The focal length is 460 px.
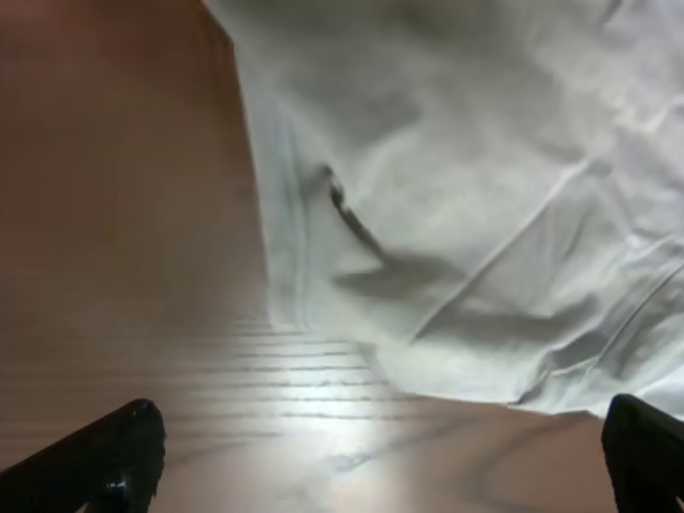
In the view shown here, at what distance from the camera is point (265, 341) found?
0.691 ft

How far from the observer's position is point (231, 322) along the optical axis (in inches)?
8.19

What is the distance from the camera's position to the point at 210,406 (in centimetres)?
21.6

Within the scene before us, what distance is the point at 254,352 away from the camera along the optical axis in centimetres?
21.2

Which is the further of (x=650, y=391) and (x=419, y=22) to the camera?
(x=650, y=391)

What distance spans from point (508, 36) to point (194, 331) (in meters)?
0.18

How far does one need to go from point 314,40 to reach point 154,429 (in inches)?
5.93

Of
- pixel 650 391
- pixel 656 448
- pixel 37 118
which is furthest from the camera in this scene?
pixel 650 391

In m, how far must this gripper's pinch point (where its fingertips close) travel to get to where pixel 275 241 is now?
0.12

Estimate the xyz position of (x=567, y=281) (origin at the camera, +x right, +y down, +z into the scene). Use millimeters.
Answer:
(109, 12, 216)

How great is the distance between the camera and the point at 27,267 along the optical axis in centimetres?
19.7

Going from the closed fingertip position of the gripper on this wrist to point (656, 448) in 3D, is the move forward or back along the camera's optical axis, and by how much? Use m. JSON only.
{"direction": "back", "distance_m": 0.022}

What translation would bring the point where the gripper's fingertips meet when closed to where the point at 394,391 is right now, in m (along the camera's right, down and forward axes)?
(0.020, 0.031, 0.128)

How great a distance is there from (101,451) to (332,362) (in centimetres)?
14.3

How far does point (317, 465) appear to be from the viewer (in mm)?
229

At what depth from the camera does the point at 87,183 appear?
0.623 ft

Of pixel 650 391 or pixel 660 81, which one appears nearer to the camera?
pixel 660 81

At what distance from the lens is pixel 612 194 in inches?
8.13

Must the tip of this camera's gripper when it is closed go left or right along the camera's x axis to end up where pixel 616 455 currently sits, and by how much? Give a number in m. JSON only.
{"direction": "right", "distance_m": 0.048}

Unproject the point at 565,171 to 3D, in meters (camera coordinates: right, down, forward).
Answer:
(0.101, -0.038, 0.202)

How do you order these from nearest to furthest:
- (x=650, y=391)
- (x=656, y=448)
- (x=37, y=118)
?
(x=656, y=448)
(x=37, y=118)
(x=650, y=391)

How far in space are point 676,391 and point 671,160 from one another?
0.13 metres

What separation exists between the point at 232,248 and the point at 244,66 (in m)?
0.07

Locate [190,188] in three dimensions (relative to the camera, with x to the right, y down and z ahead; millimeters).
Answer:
(-62, -28, 194)

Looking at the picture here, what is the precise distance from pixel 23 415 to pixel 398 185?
7.63 inches

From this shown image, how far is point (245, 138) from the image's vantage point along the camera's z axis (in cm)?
19.0

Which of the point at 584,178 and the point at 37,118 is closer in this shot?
the point at 37,118
